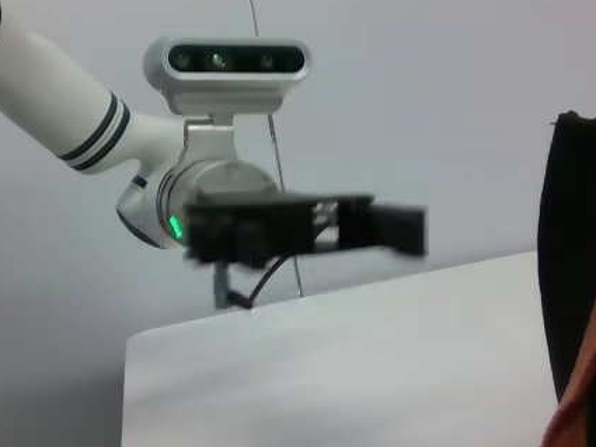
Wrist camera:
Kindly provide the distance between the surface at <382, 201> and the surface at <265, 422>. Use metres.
Roughly 0.357 m.
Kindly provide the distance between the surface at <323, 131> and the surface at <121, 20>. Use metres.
Roughly 0.236 m.
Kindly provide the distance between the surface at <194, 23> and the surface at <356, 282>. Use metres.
Roughly 0.326 m.
